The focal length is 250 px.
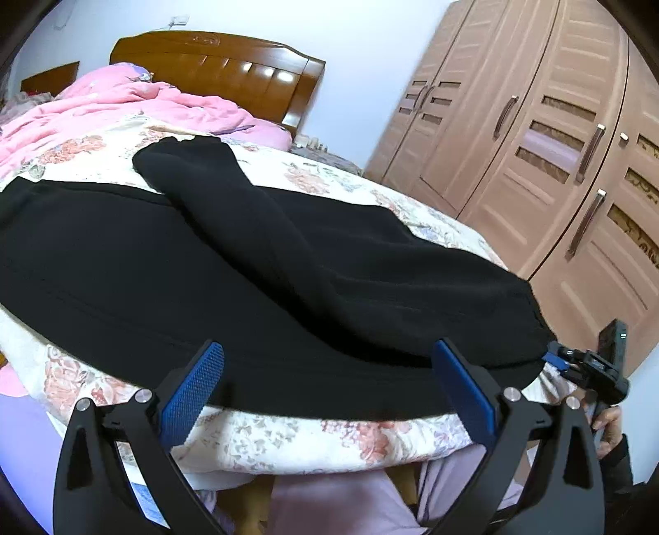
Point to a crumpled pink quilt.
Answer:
(124, 103)

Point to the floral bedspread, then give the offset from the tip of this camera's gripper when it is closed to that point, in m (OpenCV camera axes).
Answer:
(264, 440), offset (-0.038, 0.067, -0.006)

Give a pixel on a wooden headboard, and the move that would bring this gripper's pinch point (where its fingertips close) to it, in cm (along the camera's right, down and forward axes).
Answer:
(231, 66), offset (-64.3, -139.4, 104.8)

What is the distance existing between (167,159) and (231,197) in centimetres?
15.0

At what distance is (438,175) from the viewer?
101.2 centimetres

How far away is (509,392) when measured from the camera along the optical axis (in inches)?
2.49

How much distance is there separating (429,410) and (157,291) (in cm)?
23.0

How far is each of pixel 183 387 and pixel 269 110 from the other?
1.75 meters

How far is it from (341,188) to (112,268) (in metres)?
0.42

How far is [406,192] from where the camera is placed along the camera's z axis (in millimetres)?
1242

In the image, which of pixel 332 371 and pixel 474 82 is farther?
pixel 474 82

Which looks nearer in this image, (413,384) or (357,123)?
(413,384)

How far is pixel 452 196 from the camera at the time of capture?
2.965 feet

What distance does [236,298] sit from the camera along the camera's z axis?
18.2 centimetres

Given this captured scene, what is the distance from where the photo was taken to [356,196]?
476mm

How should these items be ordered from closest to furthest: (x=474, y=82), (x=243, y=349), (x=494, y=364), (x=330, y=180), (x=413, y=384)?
(x=243, y=349), (x=413, y=384), (x=494, y=364), (x=330, y=180), (x=474, y=82)

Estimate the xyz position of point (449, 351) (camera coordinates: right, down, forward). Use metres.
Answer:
(0.053, 0.035, 0.097)

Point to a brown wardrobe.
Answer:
[536, 144]

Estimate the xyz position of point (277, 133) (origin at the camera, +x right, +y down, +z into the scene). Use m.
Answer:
(-0.279, -0.755, 1.231)

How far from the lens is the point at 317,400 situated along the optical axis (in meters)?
0.15

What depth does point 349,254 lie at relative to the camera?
0.28 meters
